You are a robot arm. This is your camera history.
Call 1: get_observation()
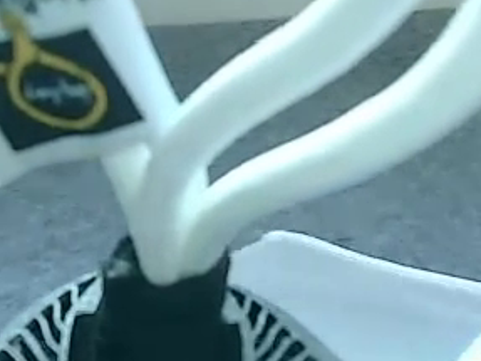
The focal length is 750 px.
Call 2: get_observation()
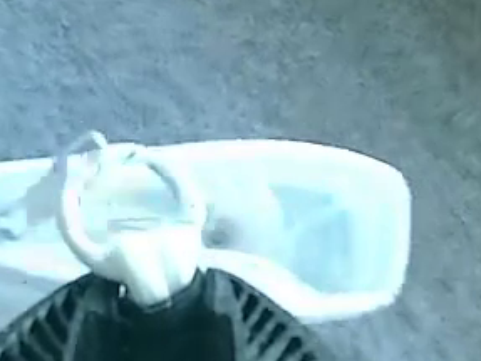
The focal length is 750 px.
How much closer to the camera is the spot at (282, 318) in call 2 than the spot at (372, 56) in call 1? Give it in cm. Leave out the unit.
38.1
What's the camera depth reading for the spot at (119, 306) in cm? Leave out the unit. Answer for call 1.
11.1
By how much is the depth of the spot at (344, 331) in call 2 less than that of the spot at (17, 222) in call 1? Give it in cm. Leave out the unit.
8.5
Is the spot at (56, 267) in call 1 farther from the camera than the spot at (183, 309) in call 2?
yes
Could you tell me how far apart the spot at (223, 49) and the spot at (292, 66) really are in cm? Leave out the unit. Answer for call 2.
3.9
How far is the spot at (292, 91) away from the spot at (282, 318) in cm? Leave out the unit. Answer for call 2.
29.3
